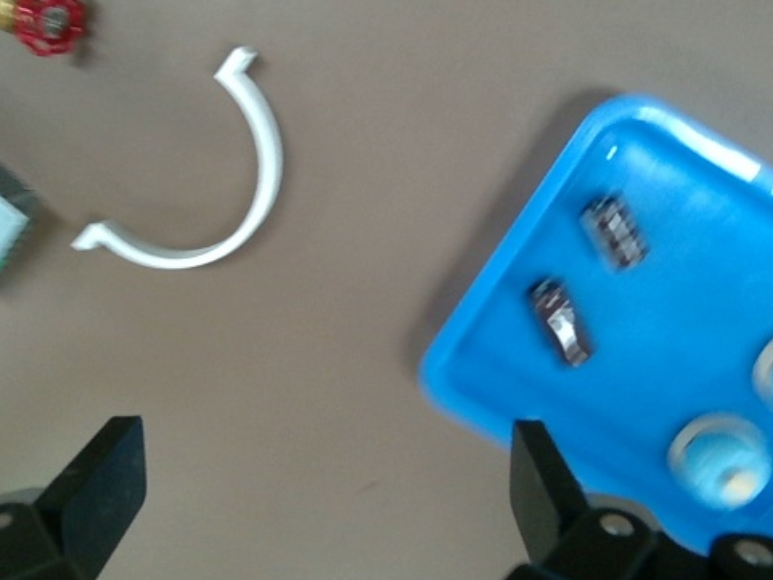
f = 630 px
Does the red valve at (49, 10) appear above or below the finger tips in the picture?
above
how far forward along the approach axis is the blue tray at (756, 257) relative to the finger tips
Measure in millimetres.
281
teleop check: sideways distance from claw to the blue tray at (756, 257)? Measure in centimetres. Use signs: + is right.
28.9
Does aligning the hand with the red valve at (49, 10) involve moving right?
no
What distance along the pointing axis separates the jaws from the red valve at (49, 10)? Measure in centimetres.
26.7
